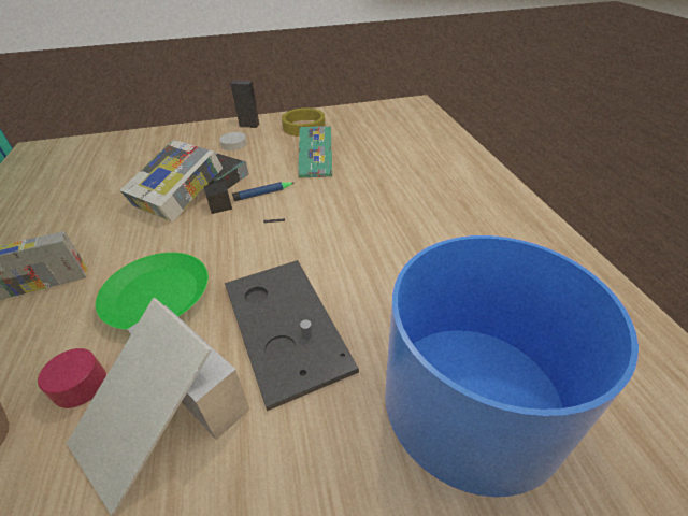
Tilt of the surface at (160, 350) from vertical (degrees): 52°
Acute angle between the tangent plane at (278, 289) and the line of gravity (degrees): 90°
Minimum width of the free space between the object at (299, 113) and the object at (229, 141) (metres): 0.084 m
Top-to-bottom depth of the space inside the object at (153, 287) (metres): 0.013 m
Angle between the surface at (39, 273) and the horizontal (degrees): 90°
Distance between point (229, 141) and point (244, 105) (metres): 0.102 m
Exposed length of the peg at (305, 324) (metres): 0.019 m
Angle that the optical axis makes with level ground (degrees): 42°
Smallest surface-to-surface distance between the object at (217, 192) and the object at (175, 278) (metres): 0.112 m
